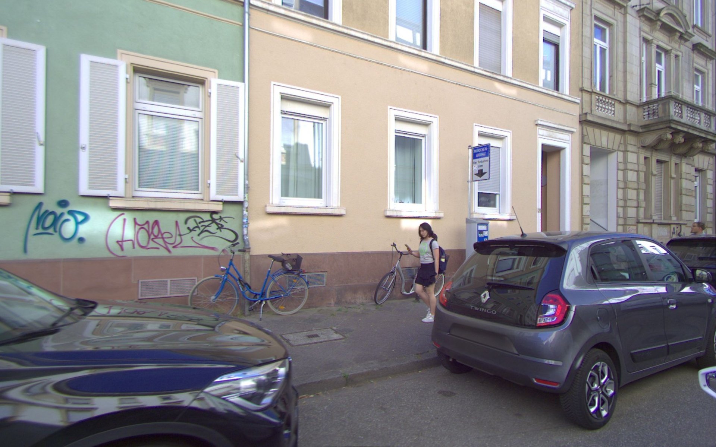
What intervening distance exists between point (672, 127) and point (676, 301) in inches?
449

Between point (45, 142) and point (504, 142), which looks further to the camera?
point (504, 142)

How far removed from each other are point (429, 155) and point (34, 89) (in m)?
6.68

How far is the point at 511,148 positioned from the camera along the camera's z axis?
30.9 ft

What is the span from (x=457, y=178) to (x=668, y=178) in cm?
1027

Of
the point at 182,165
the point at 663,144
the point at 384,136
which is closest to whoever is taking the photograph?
the point at 182,165

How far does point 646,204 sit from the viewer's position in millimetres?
12645

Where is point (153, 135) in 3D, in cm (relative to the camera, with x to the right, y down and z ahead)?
(-323, -137, 571)

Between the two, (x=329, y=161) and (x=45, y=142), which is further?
(x=329, y=161)

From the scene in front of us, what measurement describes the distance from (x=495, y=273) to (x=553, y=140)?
8.28 meters

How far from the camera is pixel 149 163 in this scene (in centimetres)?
569

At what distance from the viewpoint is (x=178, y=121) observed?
591 centimetres

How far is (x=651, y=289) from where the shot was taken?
11.5 ft

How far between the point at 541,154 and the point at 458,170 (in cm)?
458

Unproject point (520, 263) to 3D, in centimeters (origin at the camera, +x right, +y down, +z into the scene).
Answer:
(206, 46, 475)

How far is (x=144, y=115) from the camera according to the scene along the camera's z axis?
565cm

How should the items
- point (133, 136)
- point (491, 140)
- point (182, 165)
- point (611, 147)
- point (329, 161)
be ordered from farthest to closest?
point (611, 147) > point (491, 140) > point (329, 161) > point (182, 165) > point (133, 136)

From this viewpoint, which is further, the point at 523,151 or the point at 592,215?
the point at 592,215

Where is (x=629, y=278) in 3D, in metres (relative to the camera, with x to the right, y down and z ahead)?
(2.52, 0.47, 3.44)

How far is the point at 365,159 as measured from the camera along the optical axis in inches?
285

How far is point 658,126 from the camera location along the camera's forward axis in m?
11.6

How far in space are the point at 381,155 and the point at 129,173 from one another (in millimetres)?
4406

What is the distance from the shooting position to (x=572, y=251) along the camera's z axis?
3210 mm
